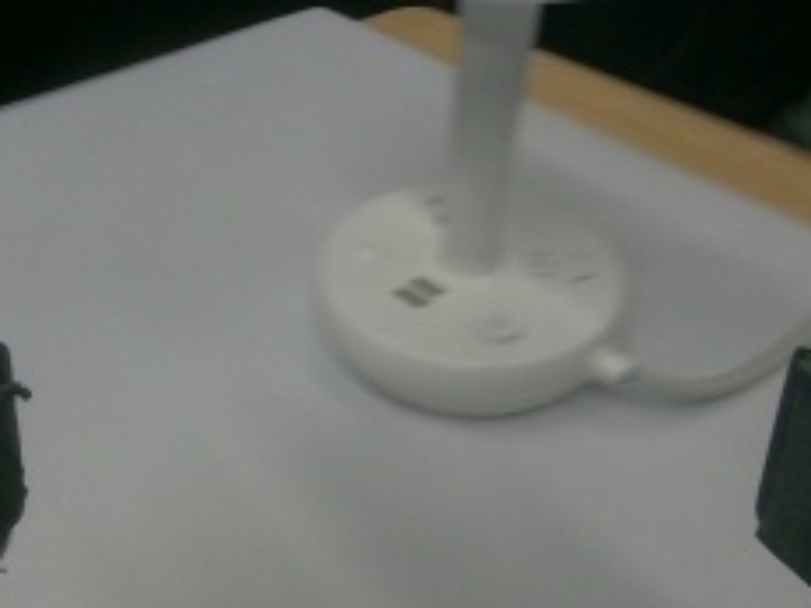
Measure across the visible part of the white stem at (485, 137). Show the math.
True span ≈ 1.9 cm
Edges: (454, 135), (513, 140)
Apparent span = √((513 − 454)² + (140 − 135)²) = 59 px
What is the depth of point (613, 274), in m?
0.280
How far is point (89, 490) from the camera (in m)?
0.256
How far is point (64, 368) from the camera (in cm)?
30.0
